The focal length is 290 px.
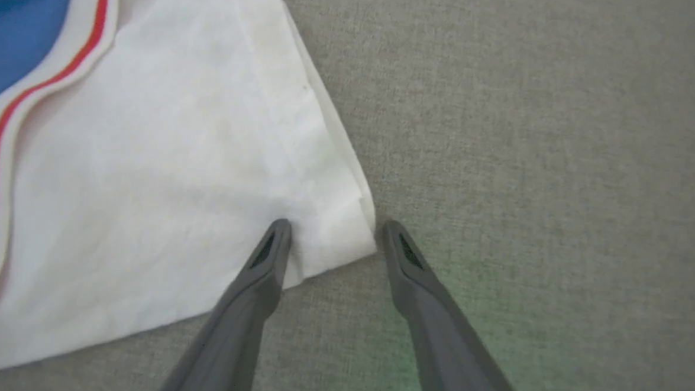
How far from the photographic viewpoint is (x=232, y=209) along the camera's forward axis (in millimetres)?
109

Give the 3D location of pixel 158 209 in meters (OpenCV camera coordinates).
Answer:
(-0.069, 0.005, 0.104)

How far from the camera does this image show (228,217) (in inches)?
4.29

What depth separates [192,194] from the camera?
0.106m

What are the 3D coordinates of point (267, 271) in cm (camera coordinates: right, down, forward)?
(-2.4, 2.3, 8.7)

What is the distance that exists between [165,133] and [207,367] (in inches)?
3.45

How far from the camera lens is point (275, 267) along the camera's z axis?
0.288ft

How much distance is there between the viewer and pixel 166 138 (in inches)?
4.28

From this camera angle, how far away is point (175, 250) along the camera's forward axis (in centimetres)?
10.4

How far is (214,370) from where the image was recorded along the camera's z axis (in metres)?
0.059

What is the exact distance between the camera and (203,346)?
0.064m

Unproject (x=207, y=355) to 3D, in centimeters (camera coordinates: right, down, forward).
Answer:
(-3.0, 3.5, 6.2)

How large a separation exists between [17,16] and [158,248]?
0.140 metres

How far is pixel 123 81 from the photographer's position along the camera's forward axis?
113 mm
